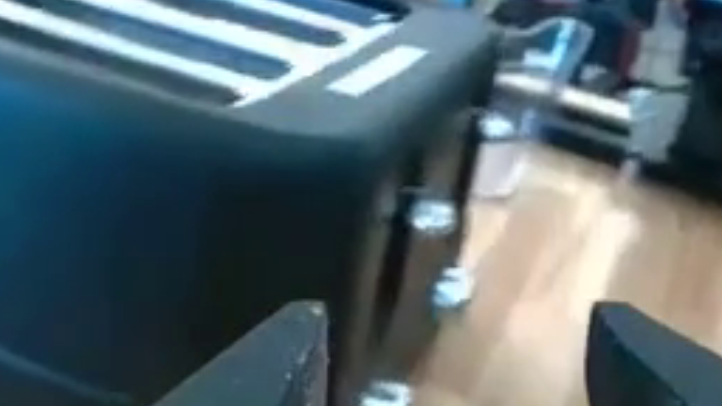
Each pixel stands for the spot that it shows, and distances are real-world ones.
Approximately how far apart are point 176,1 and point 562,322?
0.28m

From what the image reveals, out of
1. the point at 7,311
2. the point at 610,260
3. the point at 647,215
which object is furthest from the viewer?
the point at 647,215

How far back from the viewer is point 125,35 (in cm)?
36.9

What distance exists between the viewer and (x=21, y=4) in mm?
372

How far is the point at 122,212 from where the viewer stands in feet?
0.93

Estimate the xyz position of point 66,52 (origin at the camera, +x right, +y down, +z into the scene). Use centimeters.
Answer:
(-10.9, -5.6, 33.9)

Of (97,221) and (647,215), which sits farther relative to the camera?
(647,215)

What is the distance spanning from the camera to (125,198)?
0.28 meters

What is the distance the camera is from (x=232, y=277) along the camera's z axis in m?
0.28

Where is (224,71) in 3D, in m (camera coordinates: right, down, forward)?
(-0.050, -0.048, 0.336)

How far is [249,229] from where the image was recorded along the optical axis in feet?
0.90

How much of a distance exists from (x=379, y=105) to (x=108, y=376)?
0.13 m

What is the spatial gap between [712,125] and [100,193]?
58.4cm

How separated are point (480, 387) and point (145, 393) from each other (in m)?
0.20

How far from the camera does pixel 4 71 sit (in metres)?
0.28

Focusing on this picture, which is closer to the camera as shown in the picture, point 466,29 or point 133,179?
point 133,179

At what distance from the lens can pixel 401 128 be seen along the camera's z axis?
0.30 metres

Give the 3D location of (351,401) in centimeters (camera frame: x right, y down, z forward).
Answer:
(-0.3, 7.3, 33.6)

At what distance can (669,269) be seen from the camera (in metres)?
0.61

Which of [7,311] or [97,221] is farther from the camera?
[7,311]

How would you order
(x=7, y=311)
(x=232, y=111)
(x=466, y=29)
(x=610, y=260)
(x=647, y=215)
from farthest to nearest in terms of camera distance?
(x=647, y=215) → (x=610, y=260) → (x=466, y=29) → (x=7, y=311) → (x=232, y=111)

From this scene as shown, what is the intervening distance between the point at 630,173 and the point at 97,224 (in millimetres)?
559

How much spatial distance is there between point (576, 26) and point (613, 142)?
108mm
